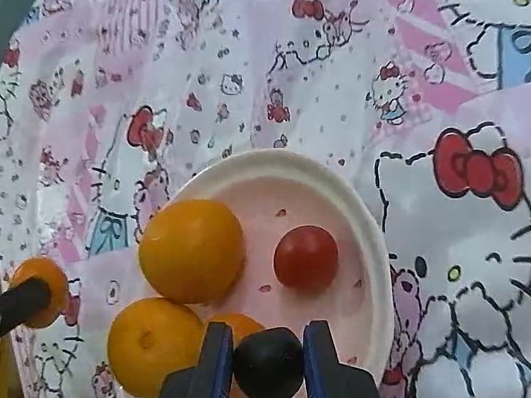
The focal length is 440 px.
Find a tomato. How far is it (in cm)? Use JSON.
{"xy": [306, 257], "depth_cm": 20.7}
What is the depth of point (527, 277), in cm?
15.0
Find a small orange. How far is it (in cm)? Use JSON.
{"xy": [192, 248], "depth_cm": 23.3}
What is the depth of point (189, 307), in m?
0.262
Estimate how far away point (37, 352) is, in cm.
33.4
